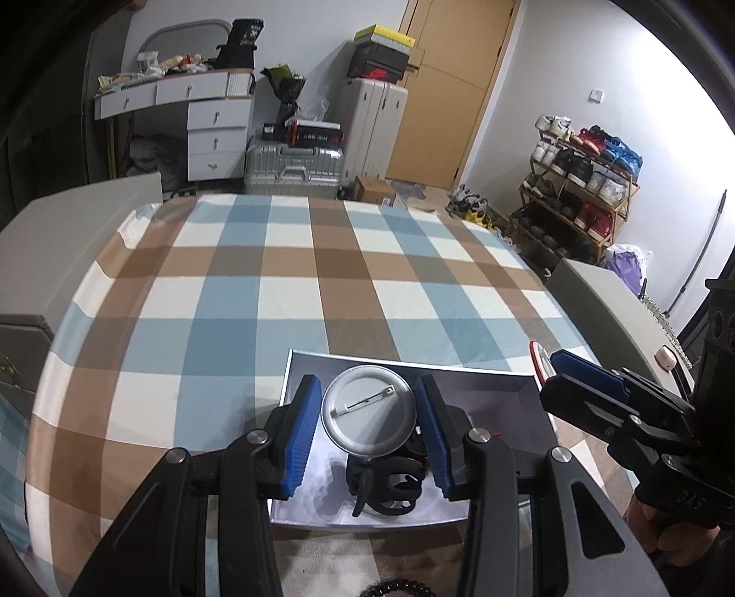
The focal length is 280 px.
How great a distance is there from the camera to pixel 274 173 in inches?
45.78

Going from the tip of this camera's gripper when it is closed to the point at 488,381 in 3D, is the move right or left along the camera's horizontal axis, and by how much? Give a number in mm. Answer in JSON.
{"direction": "right", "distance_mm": 87}

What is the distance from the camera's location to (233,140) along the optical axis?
3.800 feet

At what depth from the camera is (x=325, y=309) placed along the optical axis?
28.0 centimetres

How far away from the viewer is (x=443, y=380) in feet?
0.60

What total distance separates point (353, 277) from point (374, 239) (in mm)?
104

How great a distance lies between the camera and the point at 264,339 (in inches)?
9.31

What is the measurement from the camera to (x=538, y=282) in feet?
1.50

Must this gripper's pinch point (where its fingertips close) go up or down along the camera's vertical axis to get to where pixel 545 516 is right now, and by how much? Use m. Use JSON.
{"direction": "down", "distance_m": 0.018}

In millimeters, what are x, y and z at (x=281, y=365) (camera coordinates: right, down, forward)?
(-71, 42, 222)

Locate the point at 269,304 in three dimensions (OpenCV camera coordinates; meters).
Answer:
(-0.097, -0.009, 0.267)

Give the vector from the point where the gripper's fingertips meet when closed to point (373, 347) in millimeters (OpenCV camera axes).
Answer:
(5, -4, 128)

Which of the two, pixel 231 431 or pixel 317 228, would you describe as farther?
pixel 317 228

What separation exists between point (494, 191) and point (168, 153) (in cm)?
235.3

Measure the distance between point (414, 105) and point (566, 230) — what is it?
1.39 meters

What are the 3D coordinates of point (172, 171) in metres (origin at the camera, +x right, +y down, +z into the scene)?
(-1.160, -0.845, 1.221)

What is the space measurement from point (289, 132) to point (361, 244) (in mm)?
1104

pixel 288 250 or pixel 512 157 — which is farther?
pixel 512 157

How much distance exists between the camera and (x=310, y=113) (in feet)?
4.23

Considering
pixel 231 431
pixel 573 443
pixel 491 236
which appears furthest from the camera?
pixel 491 236

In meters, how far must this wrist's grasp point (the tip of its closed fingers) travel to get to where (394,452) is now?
0.06

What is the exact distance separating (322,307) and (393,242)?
7.27 inches

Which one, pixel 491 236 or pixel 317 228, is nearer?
pixel 317 228

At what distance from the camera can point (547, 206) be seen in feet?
4.24

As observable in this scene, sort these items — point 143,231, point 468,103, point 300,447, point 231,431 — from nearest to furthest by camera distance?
1. point 300,447
2. point 231,431
3. point 143,231
4. point 468,103

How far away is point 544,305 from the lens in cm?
40.1

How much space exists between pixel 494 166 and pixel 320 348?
7.657ft
